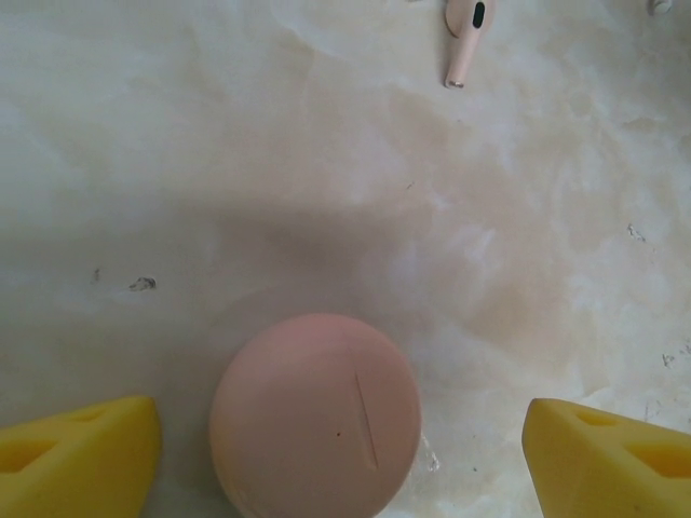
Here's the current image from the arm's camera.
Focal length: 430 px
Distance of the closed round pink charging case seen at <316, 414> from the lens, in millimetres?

The estimated depth of the closed round pink charging case seen at <316, 414> from the camera is 88 millimetres.

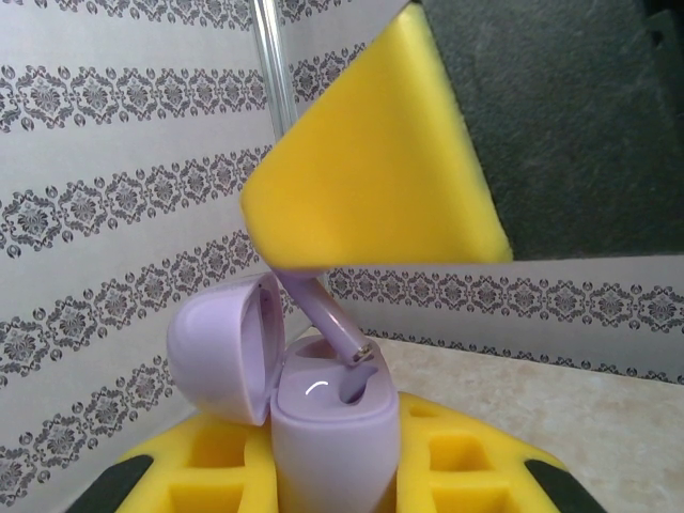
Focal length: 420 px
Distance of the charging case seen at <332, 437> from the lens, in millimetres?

The estimated depth of the charging case seen at <332, 437> from the camera is 57 millimetres.

